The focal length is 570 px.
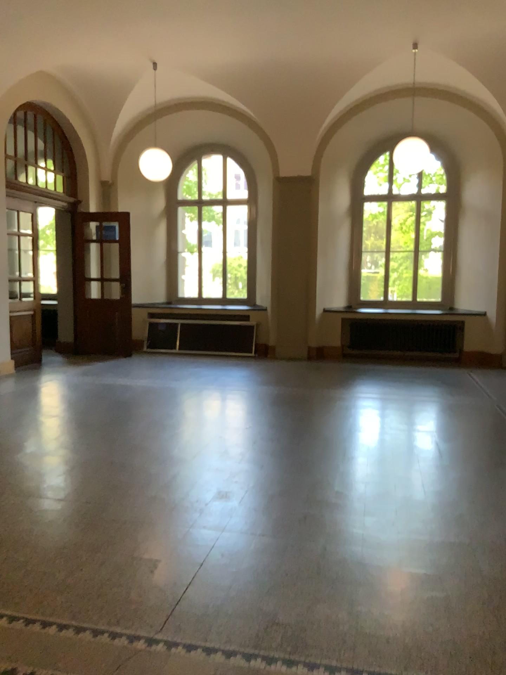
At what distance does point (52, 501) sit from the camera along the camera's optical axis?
12.1 ft

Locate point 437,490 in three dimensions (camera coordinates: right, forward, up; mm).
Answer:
(1300, 3965, -1123)

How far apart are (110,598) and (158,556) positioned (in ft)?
1.40

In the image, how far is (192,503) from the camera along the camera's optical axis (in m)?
3.70

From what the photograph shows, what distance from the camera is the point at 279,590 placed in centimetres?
267

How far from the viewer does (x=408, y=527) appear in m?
3.39

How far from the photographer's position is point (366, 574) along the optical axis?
2.83m

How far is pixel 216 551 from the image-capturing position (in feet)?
10.0

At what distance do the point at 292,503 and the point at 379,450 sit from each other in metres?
1.41

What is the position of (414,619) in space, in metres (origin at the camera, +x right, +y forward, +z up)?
(0.71, 2.47, -1.26)

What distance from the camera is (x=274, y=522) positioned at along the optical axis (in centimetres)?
343

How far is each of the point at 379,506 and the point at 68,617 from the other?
204 centimetres

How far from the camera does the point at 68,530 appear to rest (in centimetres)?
329

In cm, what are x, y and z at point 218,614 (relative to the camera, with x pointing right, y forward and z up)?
(-15, 247, -124)

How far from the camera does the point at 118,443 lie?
4992 millimetres
